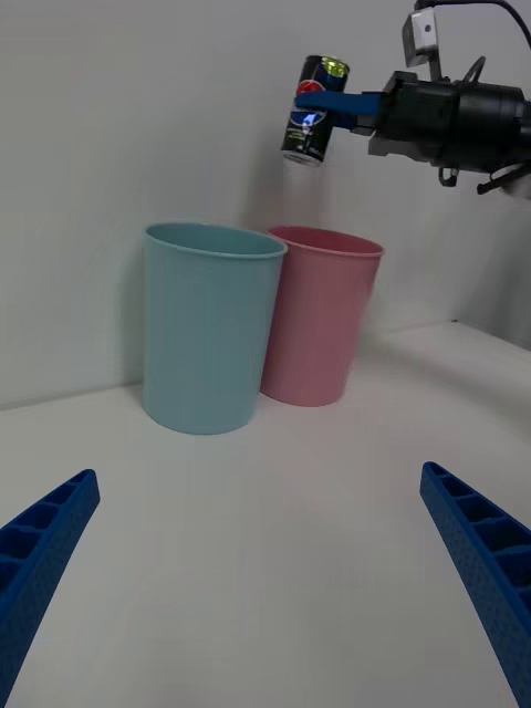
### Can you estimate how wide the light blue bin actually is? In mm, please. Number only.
131

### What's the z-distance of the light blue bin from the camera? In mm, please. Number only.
429

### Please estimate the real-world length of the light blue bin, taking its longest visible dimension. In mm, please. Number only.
255

